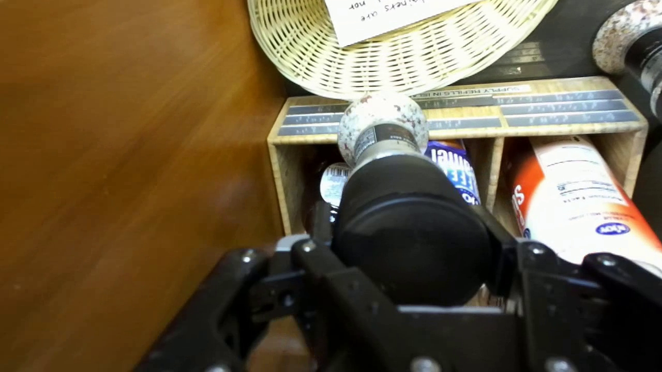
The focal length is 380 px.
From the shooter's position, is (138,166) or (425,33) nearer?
(138,166)

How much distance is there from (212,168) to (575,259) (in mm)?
233

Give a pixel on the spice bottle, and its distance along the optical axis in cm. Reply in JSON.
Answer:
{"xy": [398, 189], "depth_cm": 13.5}

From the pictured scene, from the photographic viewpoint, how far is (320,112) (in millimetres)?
356

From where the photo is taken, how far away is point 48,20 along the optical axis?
134 millimetres

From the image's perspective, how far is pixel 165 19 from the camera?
7.88 inches

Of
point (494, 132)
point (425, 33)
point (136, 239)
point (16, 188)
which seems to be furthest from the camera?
point (425, 33)

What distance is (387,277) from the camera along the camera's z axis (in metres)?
0.140

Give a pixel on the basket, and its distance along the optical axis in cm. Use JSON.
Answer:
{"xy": [316, 61], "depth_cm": 33.7}

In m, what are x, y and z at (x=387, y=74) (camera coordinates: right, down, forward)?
(0.048, -0.096, 0.327)

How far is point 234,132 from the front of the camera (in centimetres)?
27.4

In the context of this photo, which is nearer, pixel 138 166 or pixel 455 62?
pixel 138 166

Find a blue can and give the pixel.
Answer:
(455,172)

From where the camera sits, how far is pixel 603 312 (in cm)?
11.6

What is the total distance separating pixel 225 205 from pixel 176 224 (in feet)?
0.187

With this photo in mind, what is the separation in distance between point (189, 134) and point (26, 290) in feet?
0.378

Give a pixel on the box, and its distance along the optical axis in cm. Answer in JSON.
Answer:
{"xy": [569, 129], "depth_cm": 28.3}

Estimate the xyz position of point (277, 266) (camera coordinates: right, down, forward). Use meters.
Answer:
(-0.017, 0.025, 0.119)

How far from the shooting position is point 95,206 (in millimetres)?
152

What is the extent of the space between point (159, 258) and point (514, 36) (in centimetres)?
27.8

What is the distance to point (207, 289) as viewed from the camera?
99mm
